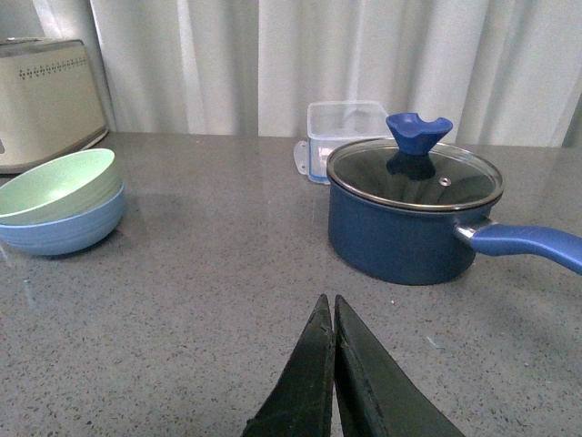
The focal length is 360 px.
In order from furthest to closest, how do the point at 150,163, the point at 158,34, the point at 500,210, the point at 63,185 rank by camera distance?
the point at 158,34, the point at 150,163, the point at 500,210, the point at 63,185

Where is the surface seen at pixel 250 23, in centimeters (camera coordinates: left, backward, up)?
(7.4, -65.1, 36.1)

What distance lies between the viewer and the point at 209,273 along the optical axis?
0.358 metres

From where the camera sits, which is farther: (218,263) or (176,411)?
(218,263)

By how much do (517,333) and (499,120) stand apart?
1.764 feet

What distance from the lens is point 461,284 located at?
0.344 metres

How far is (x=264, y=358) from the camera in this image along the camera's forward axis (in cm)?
27.1

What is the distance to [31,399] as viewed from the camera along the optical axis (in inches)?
9.63

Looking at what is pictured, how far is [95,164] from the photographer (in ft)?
1.395

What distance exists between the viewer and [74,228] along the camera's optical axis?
0.350 meters

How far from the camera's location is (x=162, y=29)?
0.663m

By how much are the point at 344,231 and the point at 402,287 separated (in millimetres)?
75

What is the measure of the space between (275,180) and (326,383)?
49.4 cm

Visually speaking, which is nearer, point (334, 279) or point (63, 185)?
point (334, 279)

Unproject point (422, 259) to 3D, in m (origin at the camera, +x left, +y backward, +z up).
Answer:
(-0.116, -0.321, -0.032)

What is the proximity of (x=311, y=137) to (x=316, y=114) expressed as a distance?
0.212 m

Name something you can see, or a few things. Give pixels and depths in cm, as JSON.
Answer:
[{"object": "dark navy pot", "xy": [415, 209], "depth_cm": 29.5}, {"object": "long handle", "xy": [526, 243], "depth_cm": 25.2}]

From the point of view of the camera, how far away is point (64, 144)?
608 millimetres
